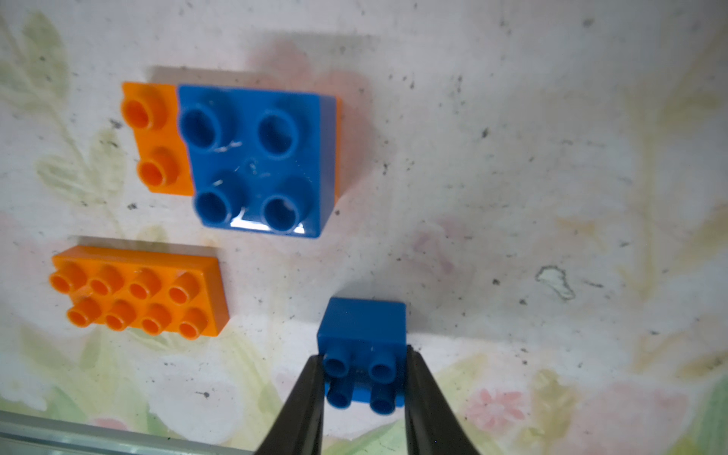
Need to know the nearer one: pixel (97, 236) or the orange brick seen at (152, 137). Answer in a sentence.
Comparing pixel (97, 236) and the orange brick seen at (152, 137), the smaller distance from the camera belongs to the orange brick seen at (152, 137).
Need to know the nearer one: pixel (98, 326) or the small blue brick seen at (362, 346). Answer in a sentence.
Comparing pixel (98, 326) and the small blue brick seen at (362, 346), the smaller distance from the camera belongs to the small blue brick seen at (362, 346).
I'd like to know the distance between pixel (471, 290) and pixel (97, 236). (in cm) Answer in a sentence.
Pixel (471, 290) and pixel (97, 236) sit about 15.6 cm from each other.
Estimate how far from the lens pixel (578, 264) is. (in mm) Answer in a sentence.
Pixel (578, 264) appears at a camera distance of 92 mm.
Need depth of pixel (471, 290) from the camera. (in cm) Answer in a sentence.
The z-distance from the camera to pixel (471, 290) is 10.0 cm.
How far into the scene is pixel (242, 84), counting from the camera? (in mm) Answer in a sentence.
Pixel (242, 84) appears at a camera distance of 80 mm.
